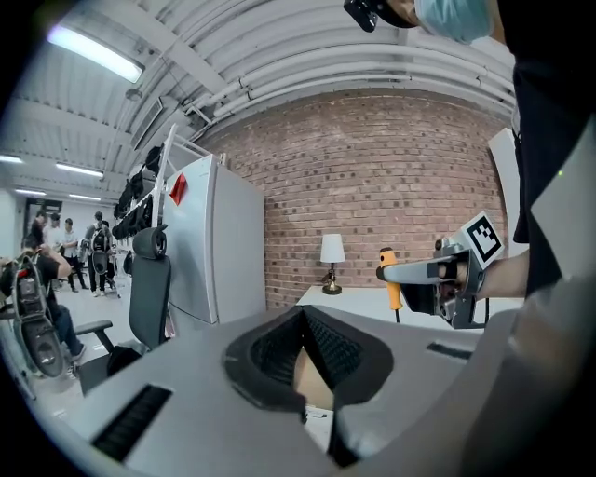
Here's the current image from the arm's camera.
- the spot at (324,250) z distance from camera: 34.8 inches.
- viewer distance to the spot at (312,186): 41.6 inches.
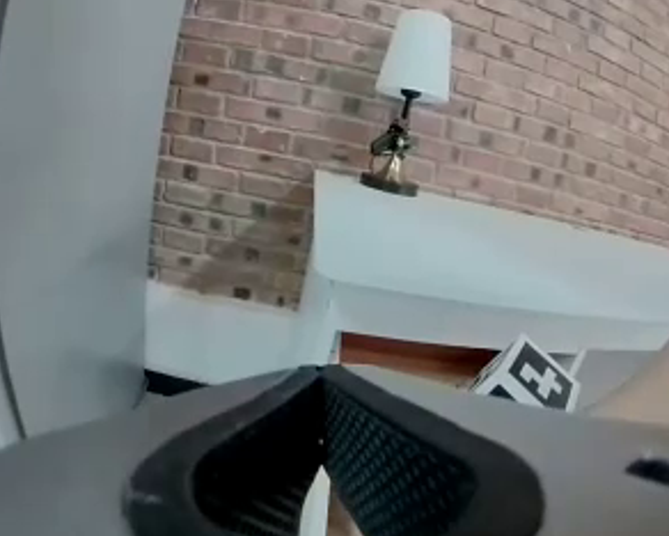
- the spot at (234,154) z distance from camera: 31.1 inches.
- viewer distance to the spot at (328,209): 18.4 inches.
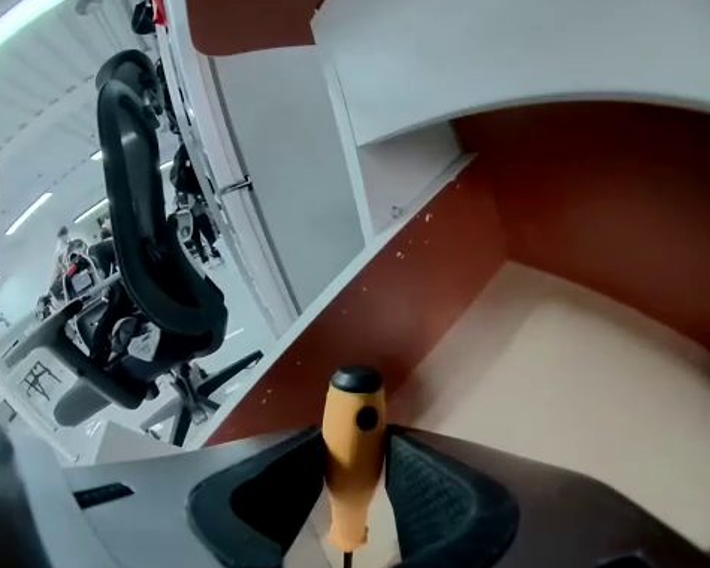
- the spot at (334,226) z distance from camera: 21.1 inches.
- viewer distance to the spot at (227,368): 32.2 inches.
